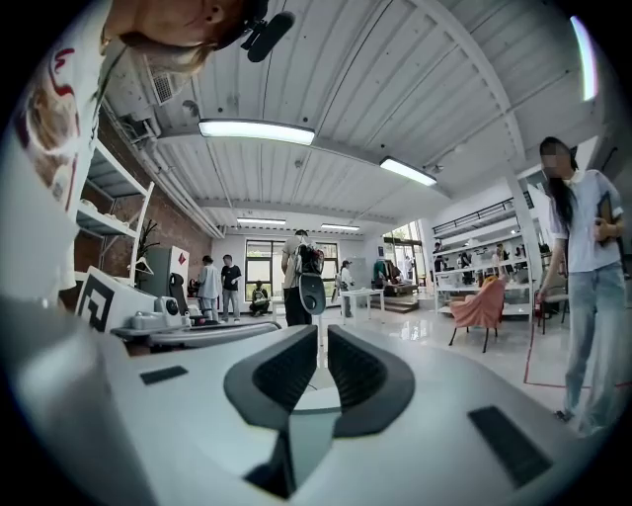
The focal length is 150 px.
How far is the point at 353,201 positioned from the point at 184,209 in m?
3.87

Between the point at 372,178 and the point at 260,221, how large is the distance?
2736mm

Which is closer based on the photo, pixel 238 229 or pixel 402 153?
pixel 402 153

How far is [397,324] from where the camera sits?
282.2cm

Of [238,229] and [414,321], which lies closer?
[414,321]

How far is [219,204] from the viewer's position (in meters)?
2.98

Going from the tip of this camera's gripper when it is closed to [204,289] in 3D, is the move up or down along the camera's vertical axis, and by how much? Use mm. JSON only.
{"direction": "down", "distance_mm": 677}

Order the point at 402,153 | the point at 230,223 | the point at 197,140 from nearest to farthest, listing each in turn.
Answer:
the point at 197,140, the point at 402,153, the point at 230,223

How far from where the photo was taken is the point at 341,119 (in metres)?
1.47

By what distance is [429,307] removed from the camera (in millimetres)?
3457

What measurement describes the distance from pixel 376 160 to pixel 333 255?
12.619 feet

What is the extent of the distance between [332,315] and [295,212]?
305.0 centimetres

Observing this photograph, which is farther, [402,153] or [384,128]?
[402,153]

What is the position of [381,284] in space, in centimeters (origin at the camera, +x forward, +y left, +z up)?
(552.5, -239.1, -125.3)

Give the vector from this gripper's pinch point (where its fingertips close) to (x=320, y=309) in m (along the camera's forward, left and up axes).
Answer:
(1.337, -0.006, -0.528)

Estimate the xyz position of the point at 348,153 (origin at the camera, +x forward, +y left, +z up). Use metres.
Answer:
(1.837, -0.383, 1.369)

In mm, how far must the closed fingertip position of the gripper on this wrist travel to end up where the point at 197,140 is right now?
2480

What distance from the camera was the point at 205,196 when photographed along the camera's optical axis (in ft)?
9.10

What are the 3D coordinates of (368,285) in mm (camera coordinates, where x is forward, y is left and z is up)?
(5645, -1903, -1301)

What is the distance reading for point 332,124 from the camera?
5.074ft

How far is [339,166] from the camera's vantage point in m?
2.35

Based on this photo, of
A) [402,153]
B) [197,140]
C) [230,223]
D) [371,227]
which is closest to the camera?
[197,140]

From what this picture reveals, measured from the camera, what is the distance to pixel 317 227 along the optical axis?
5286 mm

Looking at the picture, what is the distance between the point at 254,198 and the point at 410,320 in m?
4.54

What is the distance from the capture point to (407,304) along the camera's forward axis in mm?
3876

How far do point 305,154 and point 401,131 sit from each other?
1437mm

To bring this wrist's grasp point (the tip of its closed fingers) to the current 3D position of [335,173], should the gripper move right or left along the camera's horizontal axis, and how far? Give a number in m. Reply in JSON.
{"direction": "right", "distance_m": 0.276}
